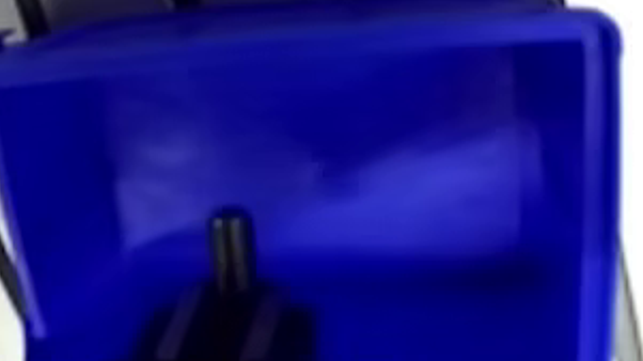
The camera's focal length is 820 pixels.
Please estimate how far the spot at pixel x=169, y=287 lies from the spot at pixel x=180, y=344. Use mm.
121 millimetres or so.
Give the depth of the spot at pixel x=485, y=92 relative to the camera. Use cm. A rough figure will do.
Depth: 23 centimetres.
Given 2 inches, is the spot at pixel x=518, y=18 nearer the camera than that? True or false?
False
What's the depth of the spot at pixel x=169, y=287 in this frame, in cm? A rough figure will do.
The spot at pixel x=169, y=287 sits about 26 centimetres away.
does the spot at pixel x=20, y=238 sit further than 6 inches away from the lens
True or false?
True
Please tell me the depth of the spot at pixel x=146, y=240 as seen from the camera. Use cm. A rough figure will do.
Maybe 26 centimetres.
